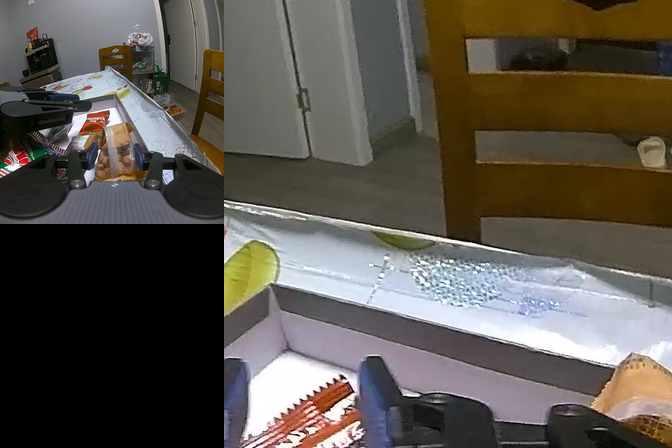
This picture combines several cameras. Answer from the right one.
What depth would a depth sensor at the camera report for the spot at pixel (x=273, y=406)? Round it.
That's 24 cm.
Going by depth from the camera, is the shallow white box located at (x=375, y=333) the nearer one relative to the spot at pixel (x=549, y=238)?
Yes.
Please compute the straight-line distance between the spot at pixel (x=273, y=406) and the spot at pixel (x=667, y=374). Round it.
Approximately 16 cm.
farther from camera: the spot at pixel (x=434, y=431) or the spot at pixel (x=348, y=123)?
It would be the spot at pixel (x=348, y=123).
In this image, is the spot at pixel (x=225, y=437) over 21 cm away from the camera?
No.
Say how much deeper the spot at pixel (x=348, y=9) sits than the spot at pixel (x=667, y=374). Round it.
About 221 cm further away.
